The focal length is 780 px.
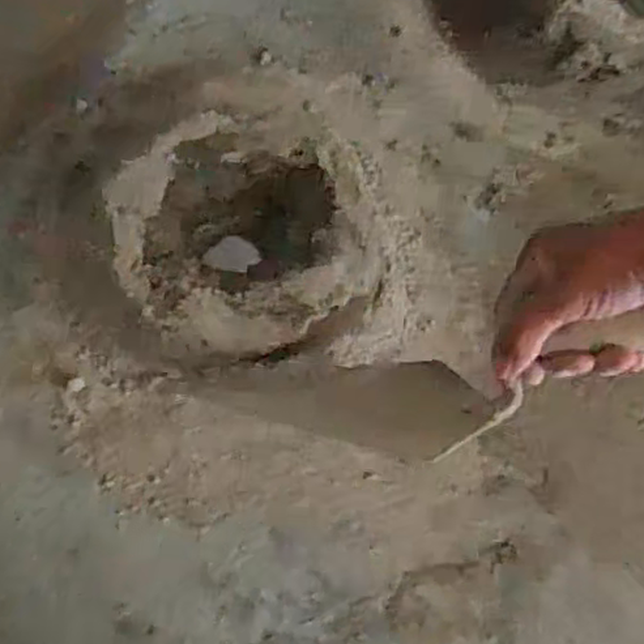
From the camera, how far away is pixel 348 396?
55.7cm

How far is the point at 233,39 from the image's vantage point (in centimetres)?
65.0

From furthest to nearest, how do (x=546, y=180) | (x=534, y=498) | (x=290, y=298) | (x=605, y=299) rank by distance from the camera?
(x=546, y=180) → (x=534, y=498) → (x=290, y=298) → (x=605, y=299)

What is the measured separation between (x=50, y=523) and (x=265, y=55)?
0.41 metres

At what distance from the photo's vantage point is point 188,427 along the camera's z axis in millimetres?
554

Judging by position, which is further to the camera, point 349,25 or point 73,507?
point 349,25

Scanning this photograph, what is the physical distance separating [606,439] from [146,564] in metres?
0.35

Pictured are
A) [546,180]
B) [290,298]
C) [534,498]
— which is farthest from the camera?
[546,180]

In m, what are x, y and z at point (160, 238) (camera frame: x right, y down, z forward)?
(-0.116, -0.058, 0.545)

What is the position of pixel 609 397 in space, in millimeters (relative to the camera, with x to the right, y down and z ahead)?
(213, 58, 603)

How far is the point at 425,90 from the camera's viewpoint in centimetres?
65.5

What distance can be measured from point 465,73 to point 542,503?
1.135ft

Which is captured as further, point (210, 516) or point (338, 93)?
point (338, 93)

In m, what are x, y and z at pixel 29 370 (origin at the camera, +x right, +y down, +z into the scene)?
(-0.218, 0.037, 0.559)

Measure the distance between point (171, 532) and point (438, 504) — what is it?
19.3 centimetres

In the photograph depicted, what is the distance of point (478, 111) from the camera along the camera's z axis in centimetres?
65.1

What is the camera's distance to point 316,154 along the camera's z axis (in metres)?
0.56

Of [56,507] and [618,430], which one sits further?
[618,430]

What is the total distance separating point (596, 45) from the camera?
61.6 cm

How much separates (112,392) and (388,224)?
0.820 feet

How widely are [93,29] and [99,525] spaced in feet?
1.20

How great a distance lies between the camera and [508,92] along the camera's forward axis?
64.8 cm

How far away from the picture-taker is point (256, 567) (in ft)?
1.78
